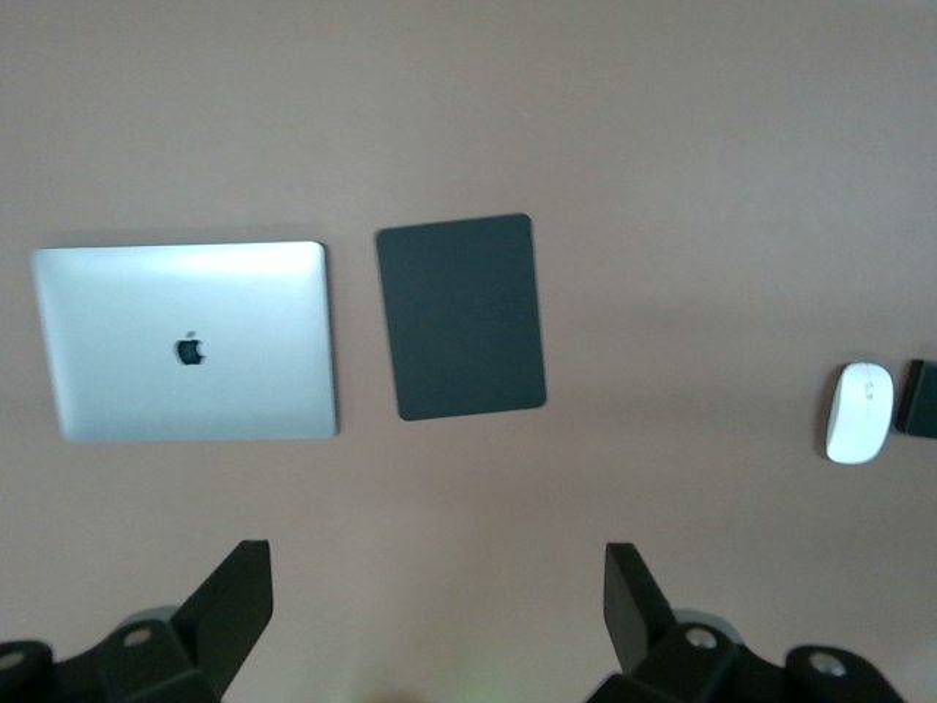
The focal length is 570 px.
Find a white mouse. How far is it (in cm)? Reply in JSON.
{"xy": [864, 402], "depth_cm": 59.6}
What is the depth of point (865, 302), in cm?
60.3
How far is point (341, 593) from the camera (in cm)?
66.3
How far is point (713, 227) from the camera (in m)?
0.588
